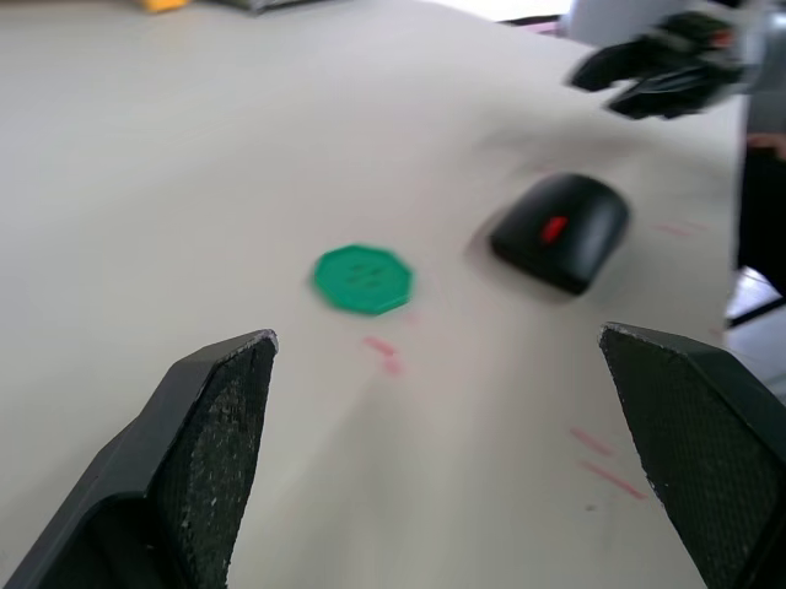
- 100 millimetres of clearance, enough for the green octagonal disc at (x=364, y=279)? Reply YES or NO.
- YES.
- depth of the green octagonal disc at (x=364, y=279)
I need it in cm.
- 23.3 centimetres.
